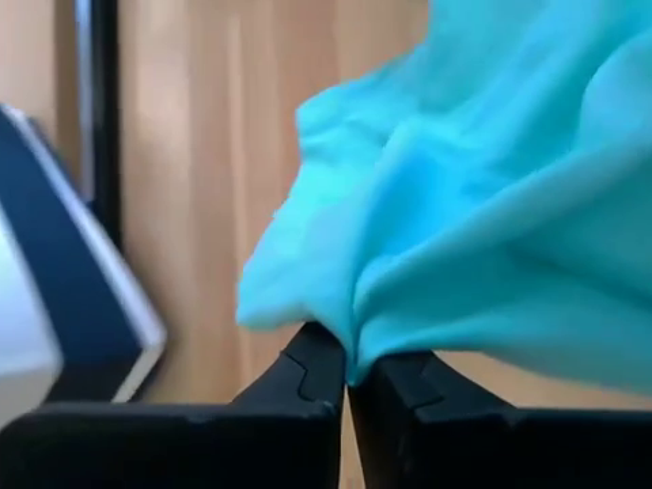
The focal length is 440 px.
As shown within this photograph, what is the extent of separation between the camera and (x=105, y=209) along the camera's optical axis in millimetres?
390

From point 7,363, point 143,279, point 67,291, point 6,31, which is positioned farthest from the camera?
point 6,31

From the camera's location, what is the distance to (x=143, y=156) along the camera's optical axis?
0.38 m

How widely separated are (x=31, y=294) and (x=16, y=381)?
6.2 cm

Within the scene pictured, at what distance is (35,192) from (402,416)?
38.0cm

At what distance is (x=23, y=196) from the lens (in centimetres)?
32.7

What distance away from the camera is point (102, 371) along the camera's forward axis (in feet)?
0.87

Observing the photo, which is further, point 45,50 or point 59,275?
point 45,50

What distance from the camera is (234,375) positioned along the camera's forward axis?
0.30 metres

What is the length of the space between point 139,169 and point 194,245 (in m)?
0.11

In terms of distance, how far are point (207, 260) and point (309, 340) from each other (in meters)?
0.26

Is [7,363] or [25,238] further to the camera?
[25,238]

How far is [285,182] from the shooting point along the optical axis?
28.3cm

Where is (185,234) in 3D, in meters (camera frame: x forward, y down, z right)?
(0.341, -0.008, -0.111)

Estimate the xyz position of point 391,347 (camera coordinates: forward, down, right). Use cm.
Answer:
(8.0, 1.9, 1.2)

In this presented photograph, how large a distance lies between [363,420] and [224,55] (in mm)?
305

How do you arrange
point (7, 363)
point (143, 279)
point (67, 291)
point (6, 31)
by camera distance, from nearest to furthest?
point (7, 363), point (67, 291), point (143, 279), point (6, 31)

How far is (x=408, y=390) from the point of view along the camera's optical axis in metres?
0.07

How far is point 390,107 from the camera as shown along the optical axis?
0.19 m

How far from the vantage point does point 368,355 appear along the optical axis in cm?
8.5

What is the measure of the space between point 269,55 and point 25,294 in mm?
219

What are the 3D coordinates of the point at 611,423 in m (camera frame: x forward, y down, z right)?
(0.036, 0.014, 0.023)
